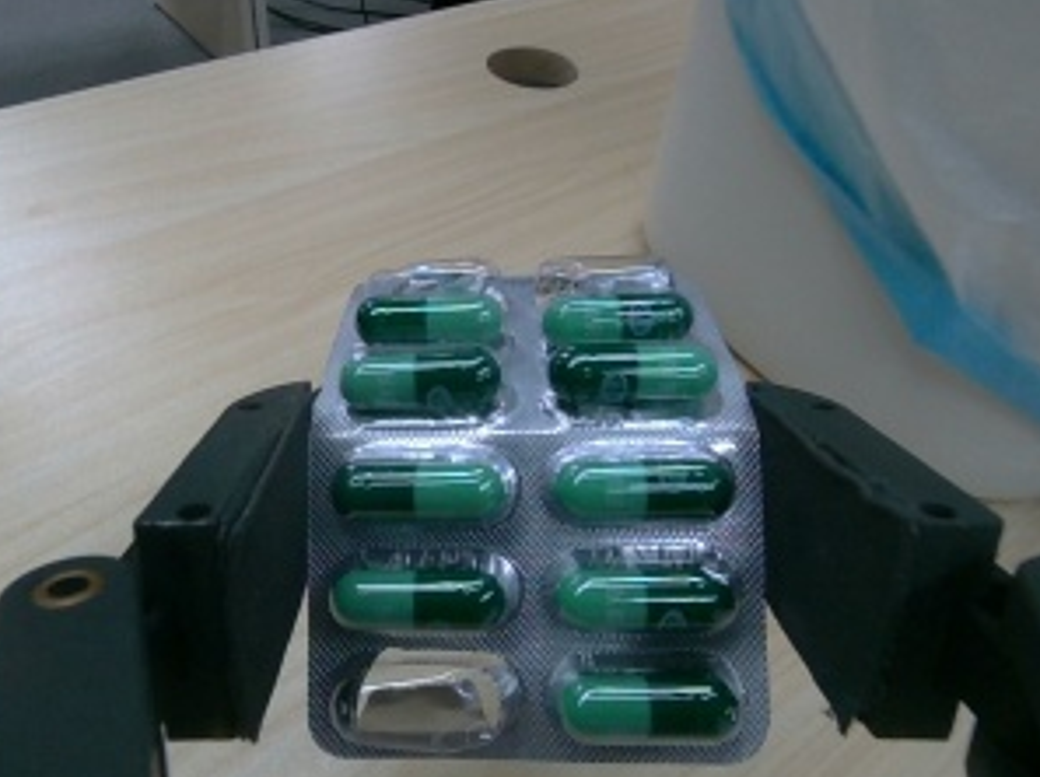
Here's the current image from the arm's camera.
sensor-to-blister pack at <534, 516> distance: 3.6 in.
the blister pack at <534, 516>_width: 2.2 in.
